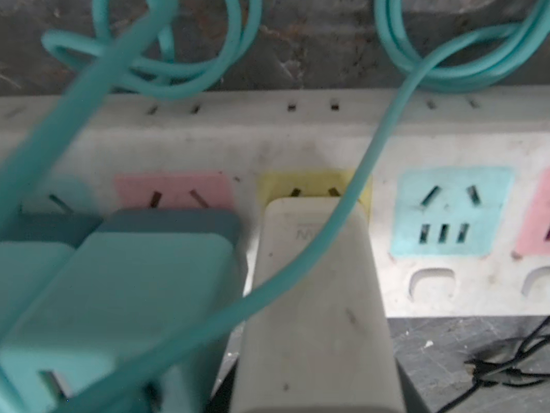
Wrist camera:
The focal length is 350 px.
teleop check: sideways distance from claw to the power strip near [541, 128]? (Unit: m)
right by 0.064
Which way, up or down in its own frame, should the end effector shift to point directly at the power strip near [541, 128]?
up
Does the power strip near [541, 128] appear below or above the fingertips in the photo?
above
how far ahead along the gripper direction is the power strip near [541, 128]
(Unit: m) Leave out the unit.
0.029
